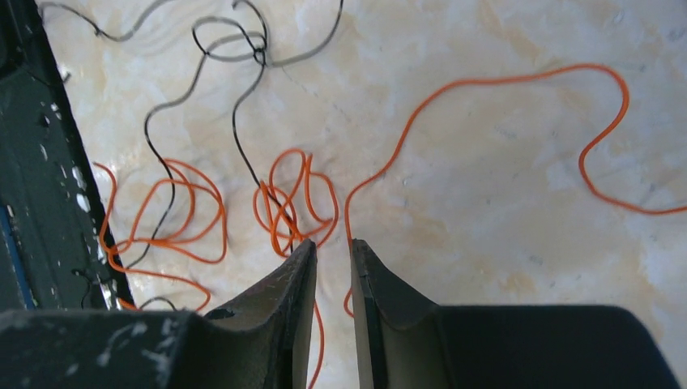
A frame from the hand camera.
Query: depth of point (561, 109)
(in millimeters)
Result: 162 millimeters from the camera.
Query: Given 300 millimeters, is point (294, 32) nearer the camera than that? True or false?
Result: True.
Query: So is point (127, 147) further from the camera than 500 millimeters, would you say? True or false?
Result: False.
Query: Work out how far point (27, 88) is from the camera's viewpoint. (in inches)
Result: Maybe 8.8 inches.
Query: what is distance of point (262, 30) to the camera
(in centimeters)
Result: Its depth is about 19.2 centimeters.
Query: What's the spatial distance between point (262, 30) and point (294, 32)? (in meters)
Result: 0.019 meters or so.
